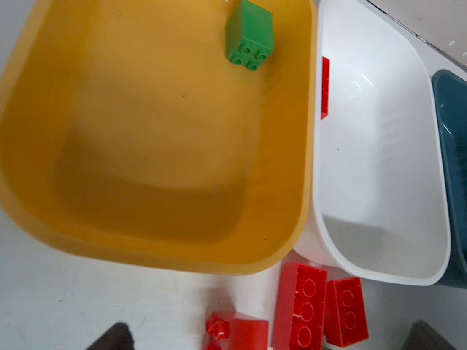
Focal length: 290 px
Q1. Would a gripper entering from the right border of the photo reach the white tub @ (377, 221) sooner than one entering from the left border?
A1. yes

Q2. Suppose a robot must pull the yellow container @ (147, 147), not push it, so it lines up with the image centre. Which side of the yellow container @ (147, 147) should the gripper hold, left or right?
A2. right

